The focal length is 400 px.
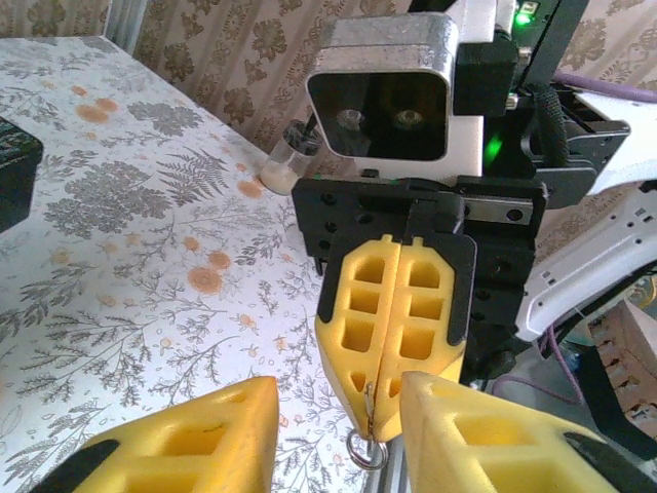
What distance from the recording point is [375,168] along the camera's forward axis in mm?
177

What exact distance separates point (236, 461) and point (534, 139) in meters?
0.24

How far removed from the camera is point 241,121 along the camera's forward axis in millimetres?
792

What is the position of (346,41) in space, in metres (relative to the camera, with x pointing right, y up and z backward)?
(0.004, 0.059, -0.115)

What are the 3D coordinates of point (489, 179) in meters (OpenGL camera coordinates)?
(0.064, 0.028, -0.163)

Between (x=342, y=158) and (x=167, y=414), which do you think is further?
(x=342, y=158)

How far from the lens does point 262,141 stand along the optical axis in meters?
0.80

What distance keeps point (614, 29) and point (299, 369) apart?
25.41 inches

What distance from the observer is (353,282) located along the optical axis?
0.462ft

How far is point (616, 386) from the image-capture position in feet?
2.17

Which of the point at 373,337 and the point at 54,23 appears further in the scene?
the point at 54,23

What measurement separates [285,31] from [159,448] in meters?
0.75

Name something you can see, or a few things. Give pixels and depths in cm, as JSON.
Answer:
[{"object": "key", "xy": [370, 400], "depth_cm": 12.2}]

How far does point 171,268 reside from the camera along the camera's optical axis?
17.54 inches

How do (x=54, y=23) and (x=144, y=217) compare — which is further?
(x=54, y=23)

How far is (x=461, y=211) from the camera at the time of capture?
150 mm

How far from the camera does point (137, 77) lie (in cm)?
68.5
